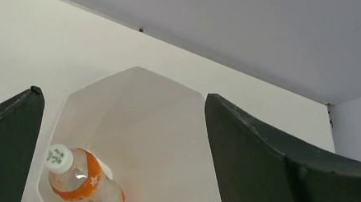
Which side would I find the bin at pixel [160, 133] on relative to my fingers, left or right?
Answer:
Right
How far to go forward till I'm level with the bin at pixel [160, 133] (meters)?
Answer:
0.119 m
